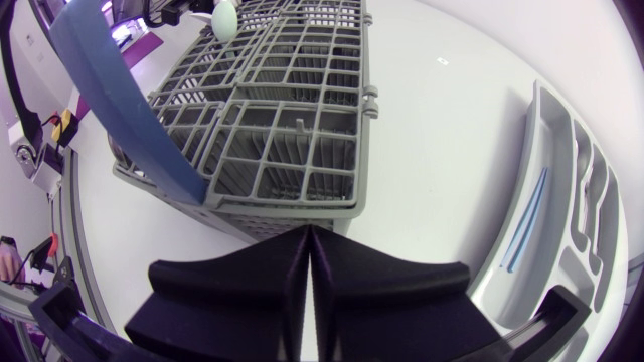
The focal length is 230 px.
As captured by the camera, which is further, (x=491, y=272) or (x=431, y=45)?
(x=431, y=45)

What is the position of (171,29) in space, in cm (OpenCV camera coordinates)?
(-42.6, -42.3, 49.6)

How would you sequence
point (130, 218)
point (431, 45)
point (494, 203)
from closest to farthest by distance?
point (494, 203) → point (130, 218) → point (431, 45)

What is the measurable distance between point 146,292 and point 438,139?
0.37 m

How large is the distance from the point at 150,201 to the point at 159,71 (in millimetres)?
309

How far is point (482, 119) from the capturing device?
0.24m

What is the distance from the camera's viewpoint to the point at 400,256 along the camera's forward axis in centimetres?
17.8

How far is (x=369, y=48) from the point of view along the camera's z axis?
0.33 metres

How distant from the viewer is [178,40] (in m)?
0.43

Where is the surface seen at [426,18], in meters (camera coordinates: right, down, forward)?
(0.255, -0.341, 0.386)

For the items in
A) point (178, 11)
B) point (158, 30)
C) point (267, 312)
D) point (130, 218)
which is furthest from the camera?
point (158, 30)

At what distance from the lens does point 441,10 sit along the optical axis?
41.9cm

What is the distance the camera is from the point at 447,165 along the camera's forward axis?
8.48 inches

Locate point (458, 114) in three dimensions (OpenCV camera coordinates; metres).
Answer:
(0.189, -0.072, 0.248)

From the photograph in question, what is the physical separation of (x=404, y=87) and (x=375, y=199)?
165mm

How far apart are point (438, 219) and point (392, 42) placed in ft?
0.99

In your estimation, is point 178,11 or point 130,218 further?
point 130,218

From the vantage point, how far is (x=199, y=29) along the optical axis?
44.3 cm

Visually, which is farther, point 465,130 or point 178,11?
point 465,130

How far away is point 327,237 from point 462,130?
247 millimetres

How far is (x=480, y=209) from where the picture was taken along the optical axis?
188 millimetres

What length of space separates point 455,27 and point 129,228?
698 mm

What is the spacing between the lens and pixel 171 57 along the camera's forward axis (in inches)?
15.36
